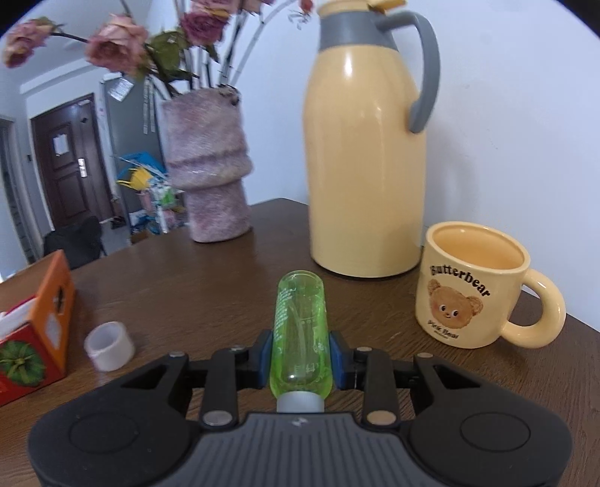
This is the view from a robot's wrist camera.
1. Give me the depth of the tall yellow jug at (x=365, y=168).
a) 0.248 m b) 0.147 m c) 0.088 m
a)
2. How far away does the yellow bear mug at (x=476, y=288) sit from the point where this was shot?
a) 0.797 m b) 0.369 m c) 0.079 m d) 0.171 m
d)
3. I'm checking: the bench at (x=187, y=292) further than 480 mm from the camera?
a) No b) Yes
a)
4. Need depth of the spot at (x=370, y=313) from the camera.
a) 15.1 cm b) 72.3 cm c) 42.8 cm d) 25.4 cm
d)
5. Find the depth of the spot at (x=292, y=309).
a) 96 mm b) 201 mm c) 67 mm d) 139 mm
d)
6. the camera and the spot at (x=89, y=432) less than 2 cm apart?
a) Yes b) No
b)
